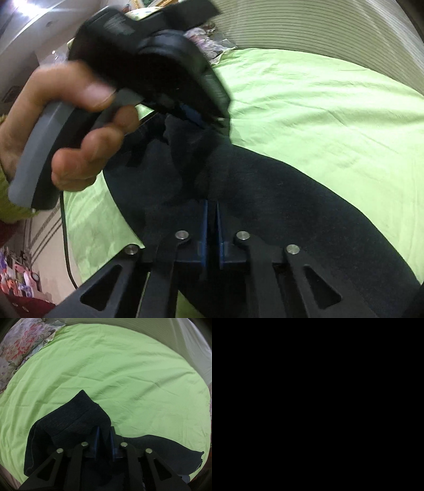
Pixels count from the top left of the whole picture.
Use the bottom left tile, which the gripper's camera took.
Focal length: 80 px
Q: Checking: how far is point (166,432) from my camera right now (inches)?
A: 5.7 in
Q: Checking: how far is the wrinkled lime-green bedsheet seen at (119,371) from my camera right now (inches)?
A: 6.7 in
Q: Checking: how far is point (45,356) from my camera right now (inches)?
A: 8.0 in
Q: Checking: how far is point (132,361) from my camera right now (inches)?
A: 7.5 in
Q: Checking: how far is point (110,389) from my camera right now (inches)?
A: 6.4 in
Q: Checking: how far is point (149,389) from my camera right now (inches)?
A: 6.6 in
